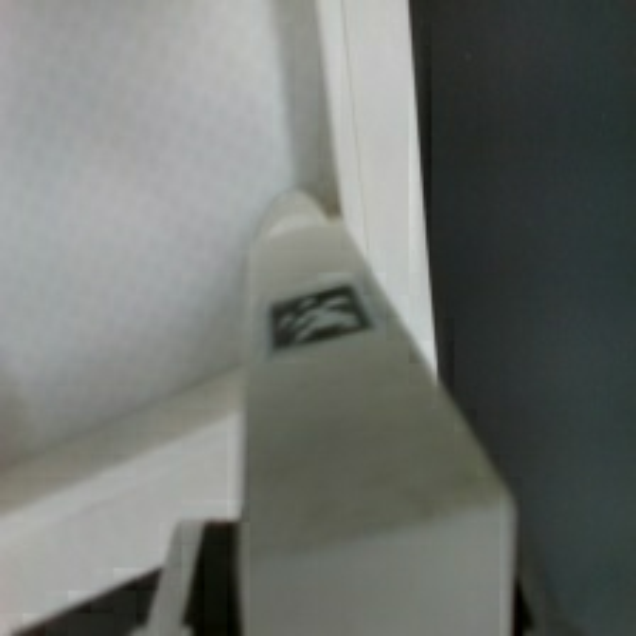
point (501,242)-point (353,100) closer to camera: Point (353,100).
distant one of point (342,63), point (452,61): Point (452,61).
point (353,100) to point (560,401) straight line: 13.2 cm.
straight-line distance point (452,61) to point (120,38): 12.4 cm.
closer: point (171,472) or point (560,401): Point (171,472).
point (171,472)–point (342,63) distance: 10.3 cm.
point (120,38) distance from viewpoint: 16.3 cm.
